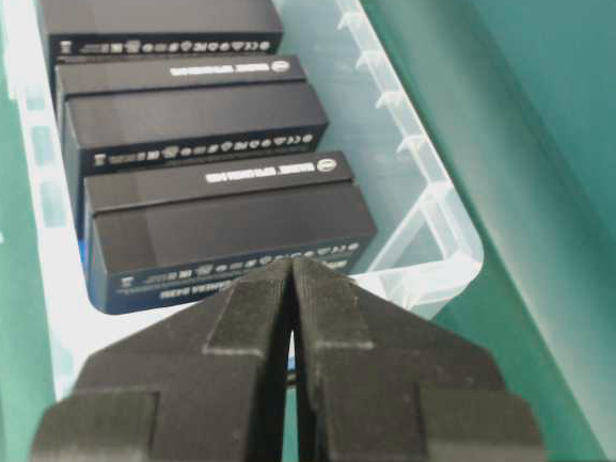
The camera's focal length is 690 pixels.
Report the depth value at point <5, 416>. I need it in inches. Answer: About 14.7 in
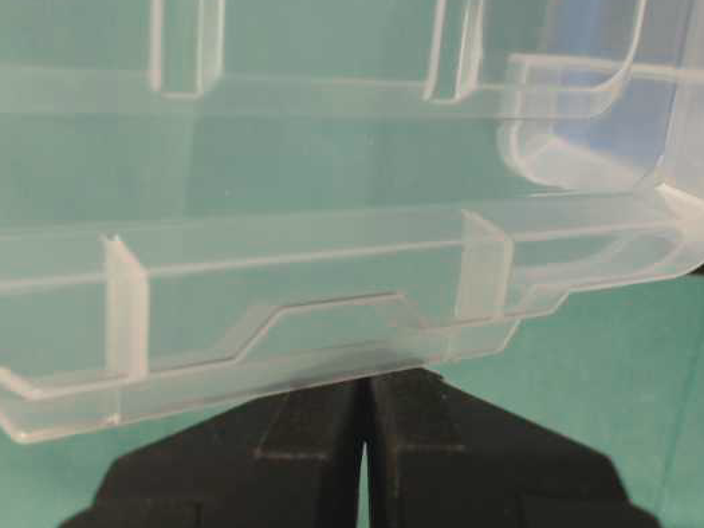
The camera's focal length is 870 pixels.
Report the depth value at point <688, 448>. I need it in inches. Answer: About 16.1 in
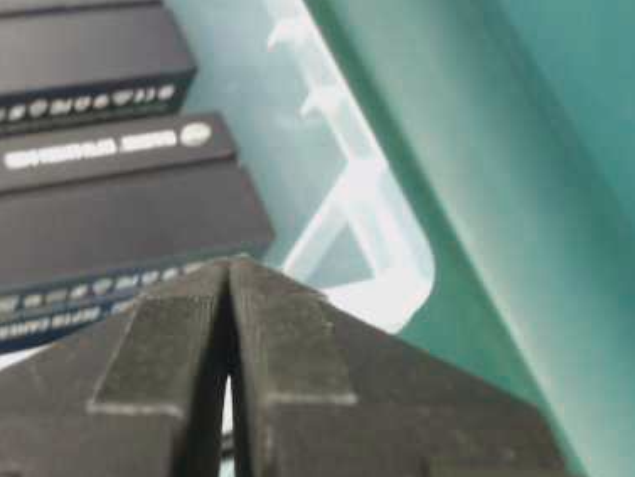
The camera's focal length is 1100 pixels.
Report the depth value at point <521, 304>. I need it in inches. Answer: About 21.4 in
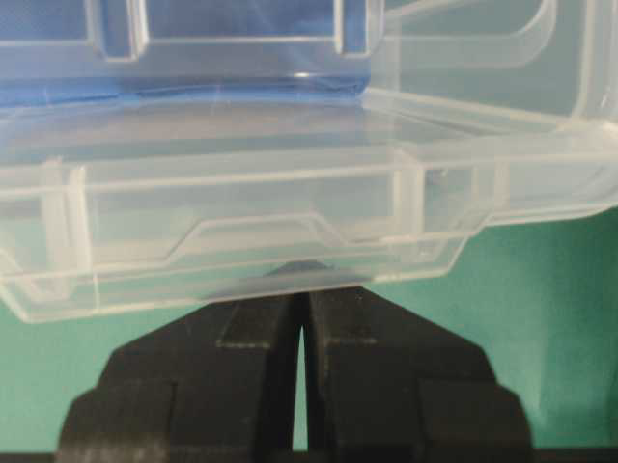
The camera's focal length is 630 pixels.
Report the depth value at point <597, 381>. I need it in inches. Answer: About 14.2 in
